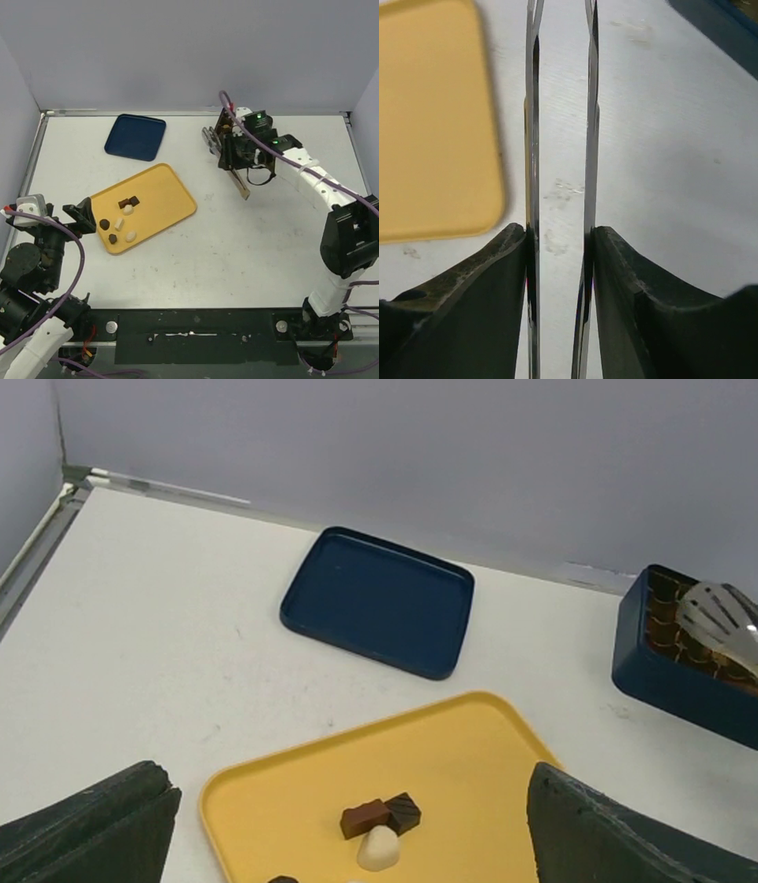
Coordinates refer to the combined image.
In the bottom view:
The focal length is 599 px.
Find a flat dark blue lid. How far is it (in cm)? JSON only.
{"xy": [379, 600], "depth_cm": 64.7}
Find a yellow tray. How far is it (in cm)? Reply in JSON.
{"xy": [473, 780], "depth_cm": 51.8}
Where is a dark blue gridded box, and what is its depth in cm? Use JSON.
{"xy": [694, 680], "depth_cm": 59.6}
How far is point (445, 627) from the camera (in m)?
0.641
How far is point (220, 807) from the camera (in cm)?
44.8
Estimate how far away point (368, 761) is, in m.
0.506
